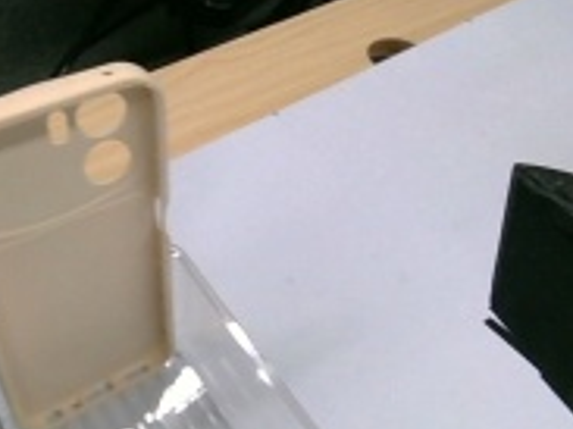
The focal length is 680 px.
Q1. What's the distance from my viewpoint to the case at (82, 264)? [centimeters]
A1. 26.0cm

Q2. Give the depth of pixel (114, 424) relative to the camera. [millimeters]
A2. 310mm

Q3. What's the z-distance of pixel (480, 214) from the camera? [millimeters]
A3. 433mm

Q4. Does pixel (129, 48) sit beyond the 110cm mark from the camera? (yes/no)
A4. yes

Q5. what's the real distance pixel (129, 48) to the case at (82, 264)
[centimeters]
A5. 125.8cm

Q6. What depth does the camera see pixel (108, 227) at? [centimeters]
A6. 25.5cm

